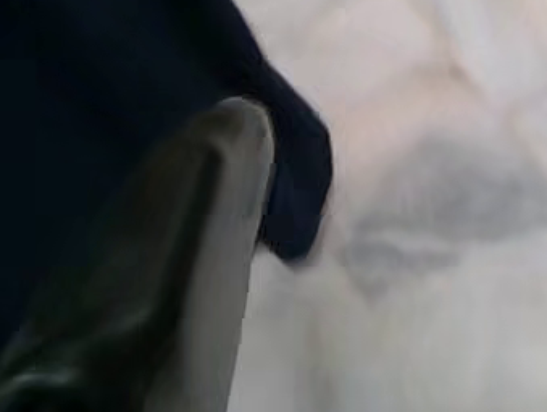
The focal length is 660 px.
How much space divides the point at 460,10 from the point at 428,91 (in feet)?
0.385

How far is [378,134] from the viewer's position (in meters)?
0.764

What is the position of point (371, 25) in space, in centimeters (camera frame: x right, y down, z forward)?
(12.5, -23.1, 80.5)

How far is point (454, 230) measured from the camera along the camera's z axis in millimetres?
700

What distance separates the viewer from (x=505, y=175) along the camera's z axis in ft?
2.305

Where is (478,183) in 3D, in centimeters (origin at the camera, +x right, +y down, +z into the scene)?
(22.9, -2.5, 70.9)

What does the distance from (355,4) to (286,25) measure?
0.096m

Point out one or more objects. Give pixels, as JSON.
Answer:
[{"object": "hanging navy shirt", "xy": [8, 73]}]

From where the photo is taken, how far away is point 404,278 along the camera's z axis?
27.64 inches

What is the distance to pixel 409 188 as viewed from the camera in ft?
2.407

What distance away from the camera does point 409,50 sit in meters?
0.781

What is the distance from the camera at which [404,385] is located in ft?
2.197

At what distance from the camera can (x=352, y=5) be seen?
2.696 feet
